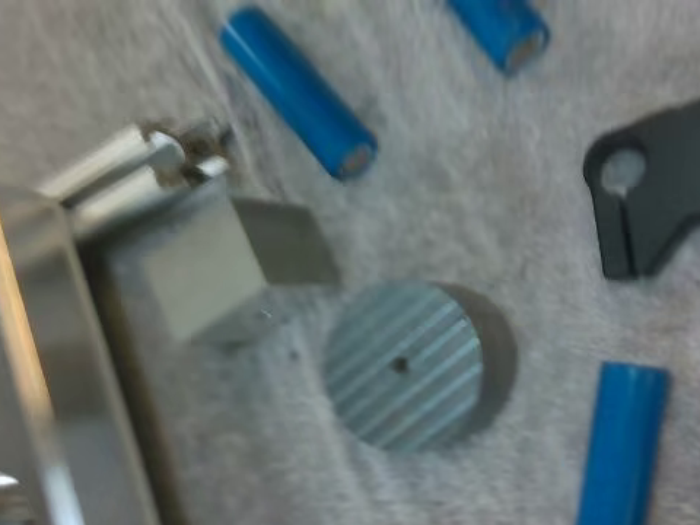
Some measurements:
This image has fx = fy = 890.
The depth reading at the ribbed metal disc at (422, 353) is 244 millimeters.
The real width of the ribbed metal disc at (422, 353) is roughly 54 millimeters.
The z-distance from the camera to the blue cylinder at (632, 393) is 234 millimeters.
